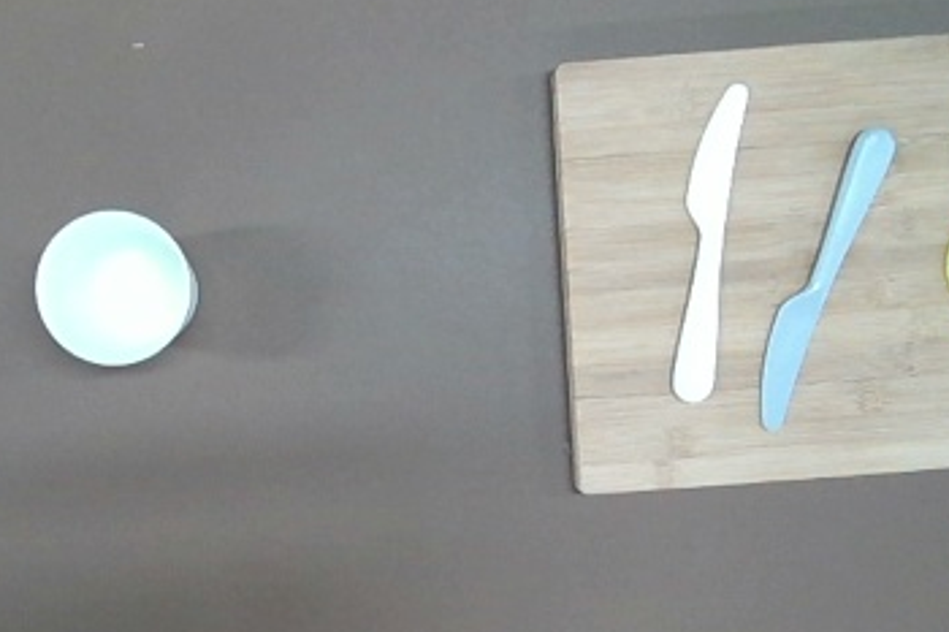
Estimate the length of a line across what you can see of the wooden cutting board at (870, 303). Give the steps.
Real size ~ 23.6 cm
Opposite edges: (852, 44), (882, 469)
Size in pixels = sqrt((882 - 852)**2 + (469 - 44)**2) = 426 px
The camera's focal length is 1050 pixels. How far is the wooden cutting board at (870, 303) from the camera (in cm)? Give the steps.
Distance = focal length * real size / size in pixels = 1050 * 23.6 / 426 = 58.2 cm
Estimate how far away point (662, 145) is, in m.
0.574
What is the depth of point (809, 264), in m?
0.581
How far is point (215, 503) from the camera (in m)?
0.608
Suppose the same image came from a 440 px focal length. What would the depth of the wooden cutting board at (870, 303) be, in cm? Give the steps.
Distance = focal length * real size / size in pixels = 440 * 23.6 / 426 = 24.4 cm
